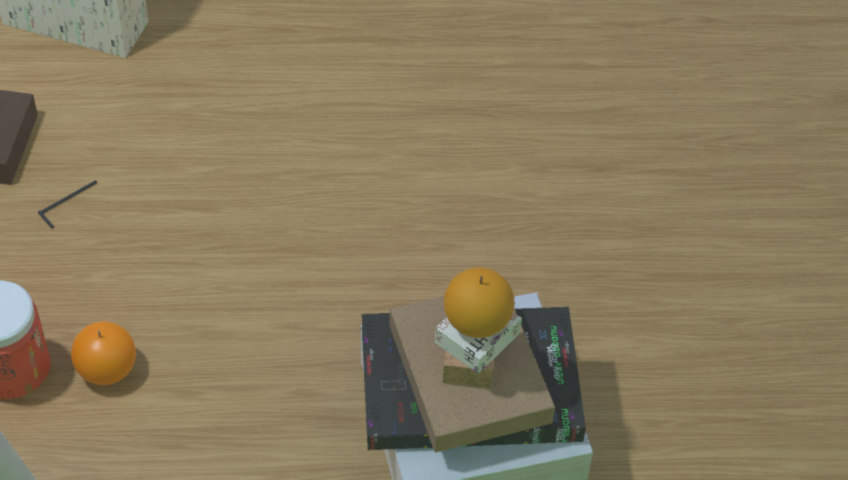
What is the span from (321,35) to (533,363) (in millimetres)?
594

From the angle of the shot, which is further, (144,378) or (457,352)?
(144,378)

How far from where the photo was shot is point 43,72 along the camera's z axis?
1.974m

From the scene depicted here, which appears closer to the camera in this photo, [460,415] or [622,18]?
[460,415]

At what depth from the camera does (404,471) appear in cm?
159.0

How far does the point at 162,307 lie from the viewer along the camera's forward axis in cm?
177.8

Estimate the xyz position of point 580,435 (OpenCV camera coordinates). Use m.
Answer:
(0.146, 0.183, 1.605)

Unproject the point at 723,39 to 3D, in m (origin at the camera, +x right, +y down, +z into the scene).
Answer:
(0.355, -0.238, 2.037)

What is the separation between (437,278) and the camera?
1810 mm

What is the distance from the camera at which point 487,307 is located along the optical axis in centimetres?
150.8

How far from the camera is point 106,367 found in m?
1.679

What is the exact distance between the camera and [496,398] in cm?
157.9

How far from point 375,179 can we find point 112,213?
288 mm

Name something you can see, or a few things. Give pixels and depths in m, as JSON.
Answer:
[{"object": "box", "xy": [463, 404], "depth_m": 1.574}]

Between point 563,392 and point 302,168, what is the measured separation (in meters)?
0.445

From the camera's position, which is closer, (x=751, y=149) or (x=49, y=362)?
(x=49, y=362)

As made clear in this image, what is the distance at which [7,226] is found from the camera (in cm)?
183.7

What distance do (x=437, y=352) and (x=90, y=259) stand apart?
42.7cm
